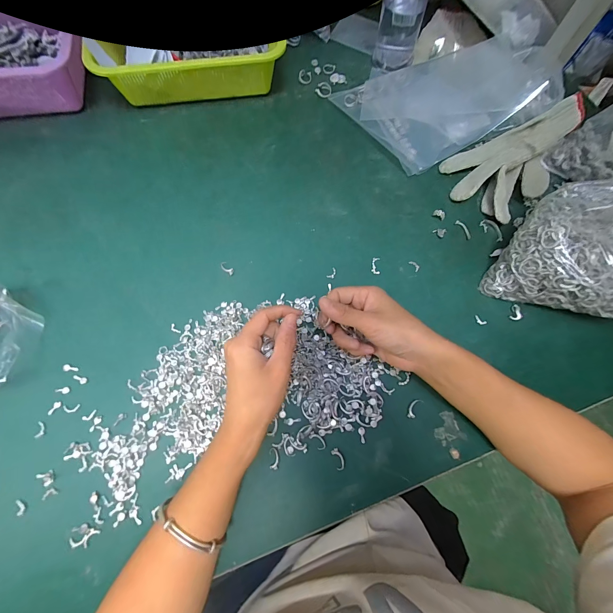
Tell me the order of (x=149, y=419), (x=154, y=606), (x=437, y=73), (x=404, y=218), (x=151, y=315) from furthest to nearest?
(x=437, y=73), (x=404, y=218), (x=151, y=315), (x=149, y=419), (x=154, y=606)

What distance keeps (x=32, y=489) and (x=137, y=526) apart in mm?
112

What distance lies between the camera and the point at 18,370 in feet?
1.07

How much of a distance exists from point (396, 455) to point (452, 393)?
0.09m

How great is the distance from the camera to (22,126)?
0.44m

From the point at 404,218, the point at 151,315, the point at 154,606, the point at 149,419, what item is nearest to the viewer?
the point at 154,606

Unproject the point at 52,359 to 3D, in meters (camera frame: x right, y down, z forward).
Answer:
(-0.286, 0.059, 0.335)

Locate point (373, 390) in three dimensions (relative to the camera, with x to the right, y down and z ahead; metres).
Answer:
(0.074, 0.093, 0.329)

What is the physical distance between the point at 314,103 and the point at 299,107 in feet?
0.09

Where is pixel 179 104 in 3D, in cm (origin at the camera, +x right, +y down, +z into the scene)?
(-19.5, -31.1, 45.8)

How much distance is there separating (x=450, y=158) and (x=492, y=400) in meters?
0.34

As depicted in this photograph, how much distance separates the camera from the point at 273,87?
18.64 inches

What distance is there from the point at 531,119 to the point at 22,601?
77.9cm

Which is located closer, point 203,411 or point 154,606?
point 154,606

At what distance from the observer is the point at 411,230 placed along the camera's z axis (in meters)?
0.40

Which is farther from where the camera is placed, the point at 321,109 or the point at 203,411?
the point at 321,109

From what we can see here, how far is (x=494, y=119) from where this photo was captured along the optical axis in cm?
41.9

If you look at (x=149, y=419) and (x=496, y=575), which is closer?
(x=149, y=419)

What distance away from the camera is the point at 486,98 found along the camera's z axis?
424mm

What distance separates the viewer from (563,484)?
268mm

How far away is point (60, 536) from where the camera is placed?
28.3cm

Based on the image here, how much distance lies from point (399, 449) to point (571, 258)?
264 millimetres

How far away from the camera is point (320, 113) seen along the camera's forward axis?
0.46m
